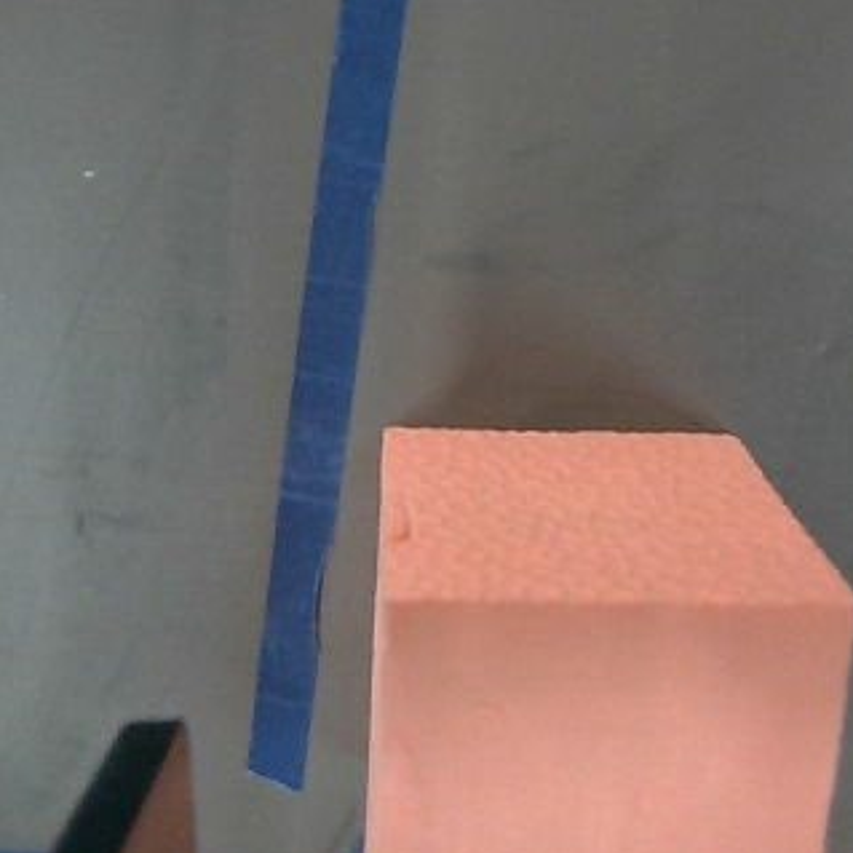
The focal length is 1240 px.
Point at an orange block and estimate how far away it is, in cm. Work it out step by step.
Pixel: (613, 632)
Endpoints: (376, 680), (847, 689)
Size in pixels = √((847 − 376)² + (689 − 680)²) = 471 px
Actual size ≈ 5.9 cm
Depth = focal length × actual size ÷ size in pixels = 1240 × 5.9 ÷ 471 = 15.5 cm
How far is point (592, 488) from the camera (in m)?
0.183
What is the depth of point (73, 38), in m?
0.189
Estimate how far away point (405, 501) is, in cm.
17.7
